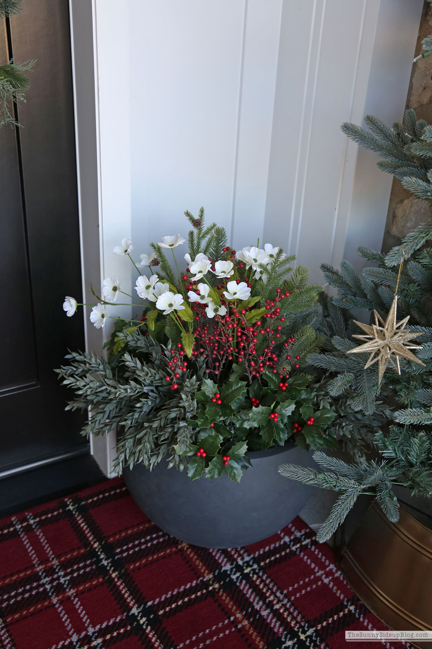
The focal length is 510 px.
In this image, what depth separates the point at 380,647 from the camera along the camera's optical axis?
1.18 meters

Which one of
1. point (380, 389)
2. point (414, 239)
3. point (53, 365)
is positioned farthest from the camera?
point (53, 365)

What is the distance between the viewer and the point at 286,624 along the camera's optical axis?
1221 millimetres

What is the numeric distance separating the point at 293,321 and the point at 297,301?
0.48 ft

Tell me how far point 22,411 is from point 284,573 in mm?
918

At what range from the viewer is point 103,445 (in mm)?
1637

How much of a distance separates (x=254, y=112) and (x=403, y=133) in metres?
0.60

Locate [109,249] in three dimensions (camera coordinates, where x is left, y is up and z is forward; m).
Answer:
(0.30, 0.21, 1.41)

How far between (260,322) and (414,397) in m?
0.40

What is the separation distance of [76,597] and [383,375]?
0.93 m

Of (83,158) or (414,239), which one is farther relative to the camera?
(83,158)

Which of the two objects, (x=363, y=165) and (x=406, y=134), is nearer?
(x=406, y=134)

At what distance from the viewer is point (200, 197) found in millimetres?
1636

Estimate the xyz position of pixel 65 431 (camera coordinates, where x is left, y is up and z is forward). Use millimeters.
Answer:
(506, -357, 1697)

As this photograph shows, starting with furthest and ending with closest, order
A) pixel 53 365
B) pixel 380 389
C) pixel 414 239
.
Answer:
1. pixel 53 365
2. pixel 380 389
3. pixel 414 239

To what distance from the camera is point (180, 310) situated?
1162mm

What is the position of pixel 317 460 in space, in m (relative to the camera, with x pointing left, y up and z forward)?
(-0.24, -0.32, 1.19)

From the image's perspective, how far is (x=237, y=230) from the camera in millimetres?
1746

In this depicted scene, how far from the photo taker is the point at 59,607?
4.08ft

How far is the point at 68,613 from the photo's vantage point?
1.23 meters

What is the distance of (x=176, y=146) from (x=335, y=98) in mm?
481

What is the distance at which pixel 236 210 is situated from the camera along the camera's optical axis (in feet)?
5.65

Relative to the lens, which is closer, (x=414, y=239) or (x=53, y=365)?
(x=414, y=239)
